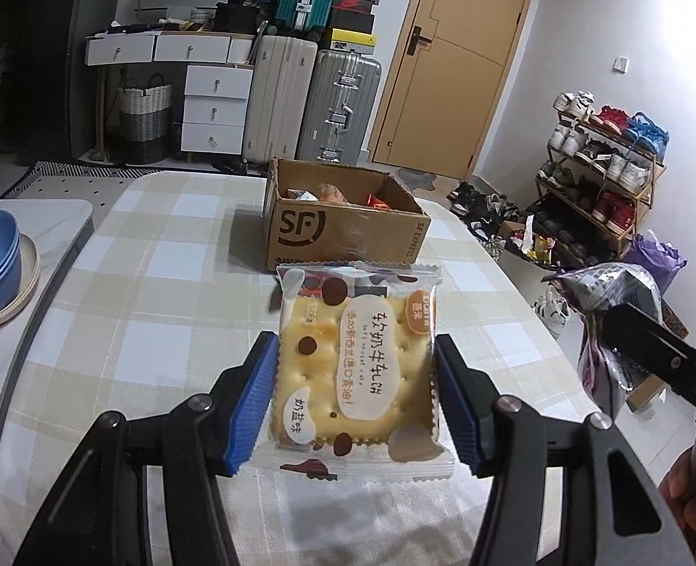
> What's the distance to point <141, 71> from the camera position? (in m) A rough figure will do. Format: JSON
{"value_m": 1.4}
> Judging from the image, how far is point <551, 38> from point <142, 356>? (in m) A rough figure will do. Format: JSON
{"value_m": 3.5}
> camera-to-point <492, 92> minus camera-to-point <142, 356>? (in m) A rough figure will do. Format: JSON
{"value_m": 2.3}
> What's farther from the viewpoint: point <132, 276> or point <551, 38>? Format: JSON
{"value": "point <551, 38>"}
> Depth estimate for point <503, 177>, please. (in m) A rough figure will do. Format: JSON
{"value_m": 2.8}
